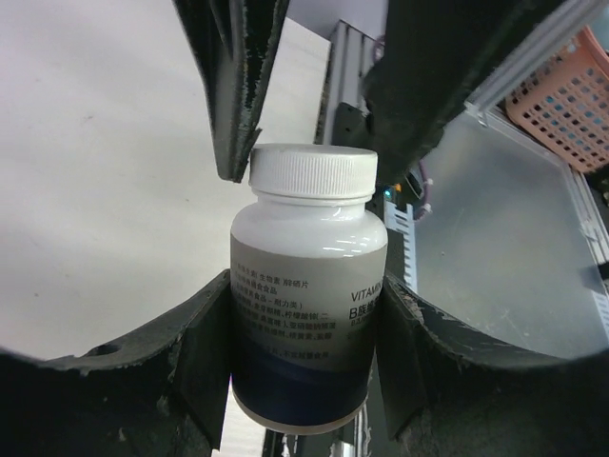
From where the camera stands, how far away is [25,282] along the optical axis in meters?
0.236

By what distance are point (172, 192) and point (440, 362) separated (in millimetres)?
290

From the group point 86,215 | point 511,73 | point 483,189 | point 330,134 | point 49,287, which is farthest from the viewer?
point 511,73

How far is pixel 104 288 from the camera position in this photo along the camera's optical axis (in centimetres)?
25.6

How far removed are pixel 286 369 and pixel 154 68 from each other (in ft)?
1.203

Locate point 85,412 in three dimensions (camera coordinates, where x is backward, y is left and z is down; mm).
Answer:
(-51, 31, 26)

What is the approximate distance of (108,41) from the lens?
362mm

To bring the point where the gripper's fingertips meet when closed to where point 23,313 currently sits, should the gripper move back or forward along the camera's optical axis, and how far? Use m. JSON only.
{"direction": "forward", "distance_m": 0.079}

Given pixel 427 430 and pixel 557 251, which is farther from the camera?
pixel 557 251

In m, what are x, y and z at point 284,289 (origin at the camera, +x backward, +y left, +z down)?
(-0.098, 0.007, 0.016)

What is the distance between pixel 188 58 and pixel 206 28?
34.1 cm

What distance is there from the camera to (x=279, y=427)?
0.111 metres

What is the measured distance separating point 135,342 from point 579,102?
80.3 centimetres

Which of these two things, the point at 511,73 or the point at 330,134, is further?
the point at 511,73

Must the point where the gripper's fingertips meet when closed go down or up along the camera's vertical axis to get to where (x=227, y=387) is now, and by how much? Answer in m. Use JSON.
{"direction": "down", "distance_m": 0.033}

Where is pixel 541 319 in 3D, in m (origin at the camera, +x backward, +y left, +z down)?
(-0.463, -0.292, 0.115)

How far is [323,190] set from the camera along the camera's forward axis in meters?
0.097

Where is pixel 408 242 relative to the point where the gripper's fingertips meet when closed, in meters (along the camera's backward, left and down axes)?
(-0.269, -0.113, -0.003)

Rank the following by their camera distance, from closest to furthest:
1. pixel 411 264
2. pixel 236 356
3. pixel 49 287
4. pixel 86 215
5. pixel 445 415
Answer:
pixel 445 415 < pixel 236 356 < pixel 49 287 < pixel 86 215 < pixel 411 264

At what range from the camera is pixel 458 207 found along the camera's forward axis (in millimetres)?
498

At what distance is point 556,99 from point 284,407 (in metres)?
0.754

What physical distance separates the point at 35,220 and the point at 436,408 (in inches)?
11.29

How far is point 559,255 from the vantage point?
56.3cm

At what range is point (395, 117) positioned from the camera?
129 millimetres

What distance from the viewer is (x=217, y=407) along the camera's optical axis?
108 millimetres

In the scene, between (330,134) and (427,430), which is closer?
(427,430)

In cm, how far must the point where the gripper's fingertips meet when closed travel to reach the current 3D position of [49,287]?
19.3
